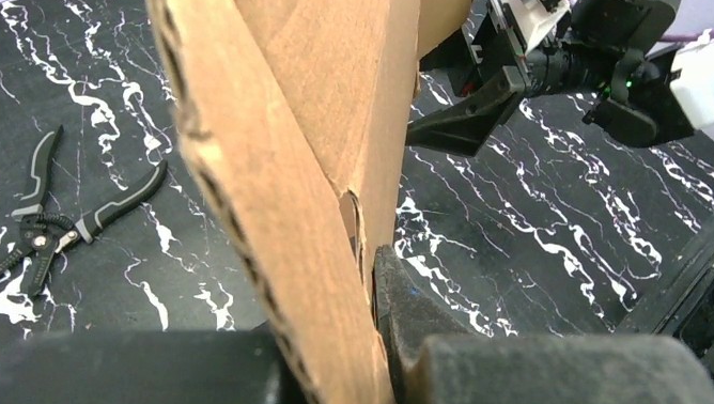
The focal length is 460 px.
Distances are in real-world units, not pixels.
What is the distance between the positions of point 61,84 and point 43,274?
21.7cm

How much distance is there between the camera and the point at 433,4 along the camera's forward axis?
0.328m

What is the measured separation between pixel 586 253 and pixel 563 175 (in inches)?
4.21

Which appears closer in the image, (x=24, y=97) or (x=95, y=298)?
(x=95, y=298)

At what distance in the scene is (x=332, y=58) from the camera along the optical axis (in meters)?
0.083

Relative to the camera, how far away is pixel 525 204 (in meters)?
0.543

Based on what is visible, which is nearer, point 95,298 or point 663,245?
point 95,298

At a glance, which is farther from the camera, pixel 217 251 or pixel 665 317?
pixel 665 317

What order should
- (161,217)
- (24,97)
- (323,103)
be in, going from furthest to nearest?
(24,97) → (161,217) → (323,103)

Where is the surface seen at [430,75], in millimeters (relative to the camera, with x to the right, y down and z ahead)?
(99, -171, 617)

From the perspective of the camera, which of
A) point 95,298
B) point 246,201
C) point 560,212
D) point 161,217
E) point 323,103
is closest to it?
point 246,201

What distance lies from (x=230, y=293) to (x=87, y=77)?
11.60 inches

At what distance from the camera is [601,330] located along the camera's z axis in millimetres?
483

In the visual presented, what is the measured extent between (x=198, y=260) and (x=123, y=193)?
96mm

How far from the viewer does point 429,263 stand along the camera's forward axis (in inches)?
18.95

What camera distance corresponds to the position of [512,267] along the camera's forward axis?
0.498 metres

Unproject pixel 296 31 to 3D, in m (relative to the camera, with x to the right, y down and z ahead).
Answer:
(-0.009, -0.026, 0.071)

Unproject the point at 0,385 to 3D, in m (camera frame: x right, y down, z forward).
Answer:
(-0.024, 0.013, 0.033)

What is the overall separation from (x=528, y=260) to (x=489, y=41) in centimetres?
25.2

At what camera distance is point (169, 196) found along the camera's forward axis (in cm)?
46.2

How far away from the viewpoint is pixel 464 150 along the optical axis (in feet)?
1.360

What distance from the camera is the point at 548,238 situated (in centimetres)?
52.7

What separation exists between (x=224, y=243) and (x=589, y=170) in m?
0.462
